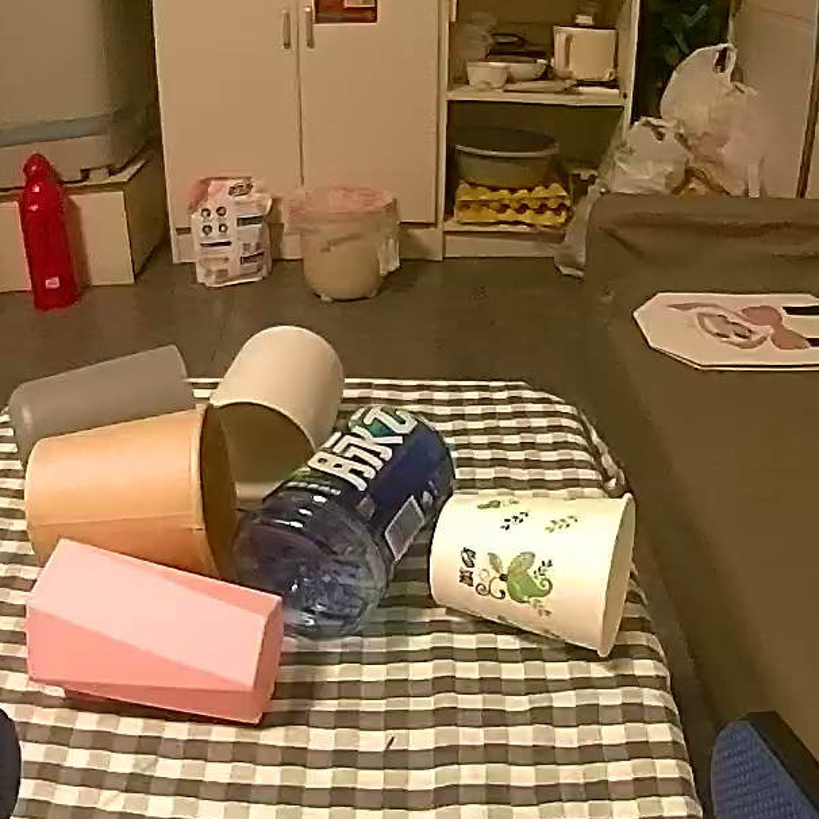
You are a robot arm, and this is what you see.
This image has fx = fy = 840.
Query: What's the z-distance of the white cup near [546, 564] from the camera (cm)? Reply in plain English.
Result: Seen from the camera, the white cup near [546, 564] lies at a depth of 33.7 cm.
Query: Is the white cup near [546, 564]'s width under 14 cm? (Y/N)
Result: Y
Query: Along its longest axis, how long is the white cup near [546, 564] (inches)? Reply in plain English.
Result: The real-world length of the white cup near [546, 564] comes to approximately 3.4 in.
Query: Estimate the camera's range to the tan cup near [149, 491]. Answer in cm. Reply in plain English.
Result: From the viewpoint of this photo, the tan cup near [149, 491] is 35.7 cm away.
